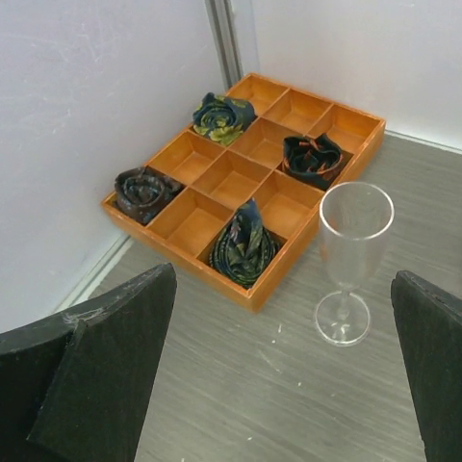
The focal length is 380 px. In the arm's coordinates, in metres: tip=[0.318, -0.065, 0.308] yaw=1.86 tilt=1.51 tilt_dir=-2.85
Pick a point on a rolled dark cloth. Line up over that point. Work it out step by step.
Rolled dark cloth: pixel (242, 246)
Going straight down, the gripper lands at: (296, 417)
Offset right in the image ~ -0.060 m
Offset up in the image ~ 0.172 m
Image right, in the arm's axes = (cos(yaw), sin(yaw)) = (cos(1.86), sin(1.86)) = (-0.285, 0.958)
Image up, in the arm's axes = (-sin(yaw), cos(yaw)) = (-0.958, -0.285)
Move = offset right * image right + offset up * image up = -0.060 * (-0.285, 0.958) + 0.172 * (-0.958, -0.285) = (-0.148, -0.106) m
Target = tip + move = (0.318, -0.065) + (-0.148, -0.106) = (0.170, -0.171) m
Distance to move = sqrt((-0.148)**2 + (-0.106)**2) = 0.182 m
Lined up already (within 0.02 m)? 0.182 >= 0.02, so no
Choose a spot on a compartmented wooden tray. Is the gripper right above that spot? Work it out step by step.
Compartmented wooden tray: pixel (231, 178)
Going straight down, the gripper lands at: (296, 417)
Offset right in the image ~ -0.096 m
Offset up in the image ~ 0.333 m
Image right, in the arm's axes = (cos(yaw), sin(yaw)) = (cos(1.86), sin(1.86)) = (-0.285, 0.958)
Image up, in the arm's axes = (-sin(yaw), cos(yaw)) = (-0.958, -0.285)
Move = offset right * image right + offset up * image up = -0.096 * (-0.285, 0.958) + 0.333 * (-0.958, -0.285) = (-0.292, -0.187) m
Target = tip + move = (0.318, -0.065) + (-0.292, -0.187) = (0.026, -0.252) m
Distance to move = sqrt((-0.292)**2 + (-0.187)**2) = 0.347 m
Lined up (within 0.02 m)? 0.347 >= 0.02, so no
